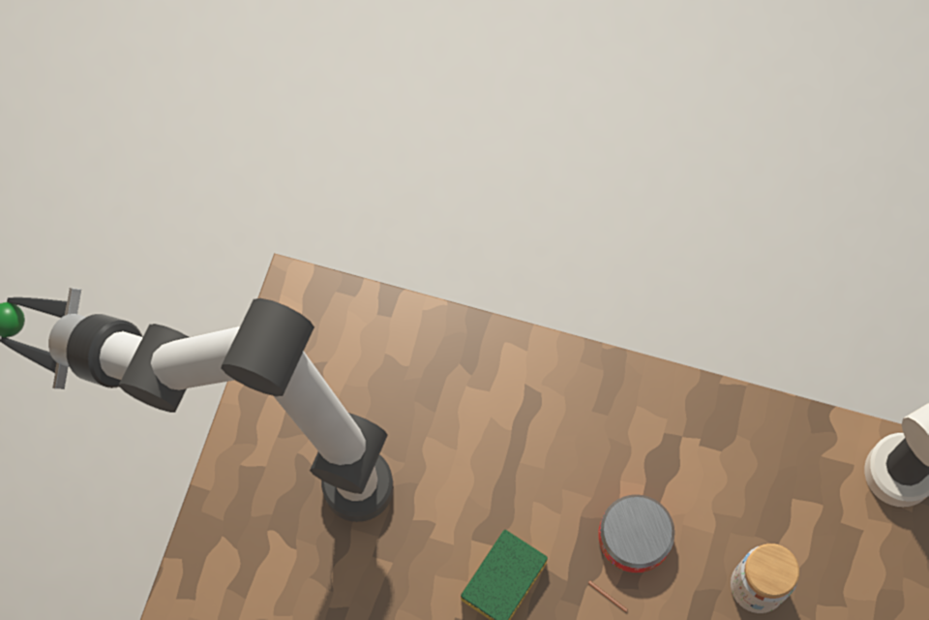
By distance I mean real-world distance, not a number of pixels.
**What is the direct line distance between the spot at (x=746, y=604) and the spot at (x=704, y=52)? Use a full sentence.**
The estimated distance from the spot at (x=704, y=52) to the spot at (x=746, y=604) is 1.51 meters.

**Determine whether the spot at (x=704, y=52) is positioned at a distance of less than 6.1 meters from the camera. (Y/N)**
Y

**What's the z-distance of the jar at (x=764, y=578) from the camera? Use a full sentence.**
In camera coordinates, the jar at (x=764, y=578) has a depth of 1.64 meters.

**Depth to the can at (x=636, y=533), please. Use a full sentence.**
Along the camera's viewing axis, the can at (x=636, y=533) is 1.72 meters out.

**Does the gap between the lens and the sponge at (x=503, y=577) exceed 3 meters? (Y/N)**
N

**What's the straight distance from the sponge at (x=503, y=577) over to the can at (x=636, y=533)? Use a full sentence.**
Measured in 3D, the distance from the sponge at (x=503, y=577) to the can at (x=636, y=533) is 0.16 meters.

